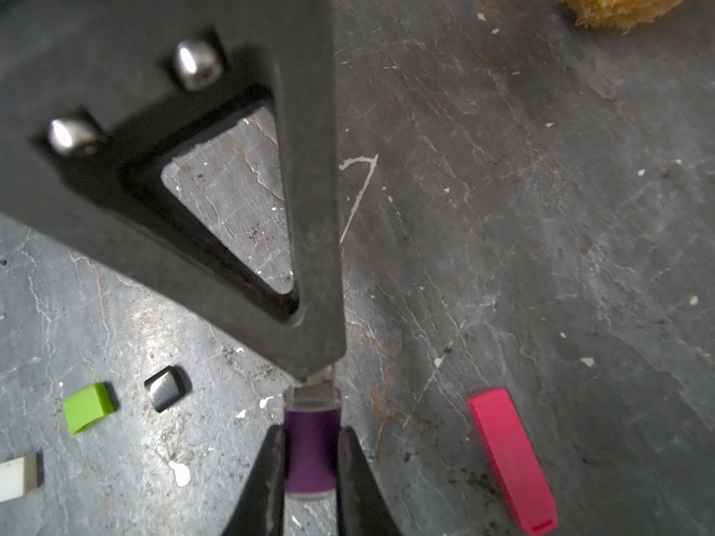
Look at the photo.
A string stretched from the point at x=591, y=221 to the purple drive @ x=311, y=464 would measure twenty centimetres.
Comparing the point at x=603, y=369 with the purple drive @ x=311, y=464, the nearer to the camera is the purple drive @ x=311, y=464.
The camera is separated from the point at x=555, y=477 by sixteen centimetres.
In camera coordinates, the point at x=431, y=102 has a depth of twenty centimetres.
The point at x=593, y=210 lies at roughly twenty centimetres from the camera.
The range from the camera to the point at x=443, y=207 is nineteen centimetres.
